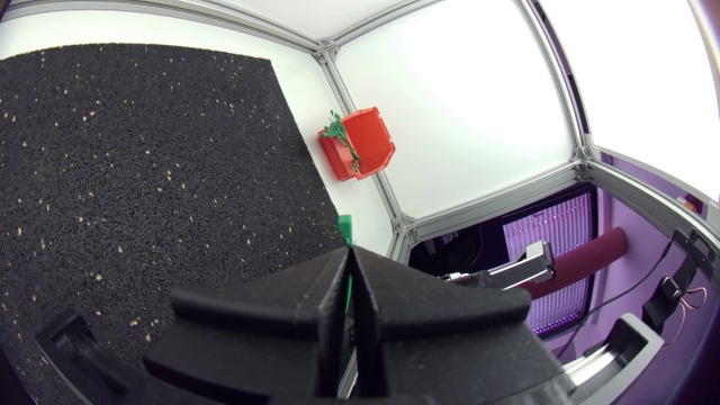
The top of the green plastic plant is 84 millimeters above the table.
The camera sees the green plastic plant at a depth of 496 millimeters.
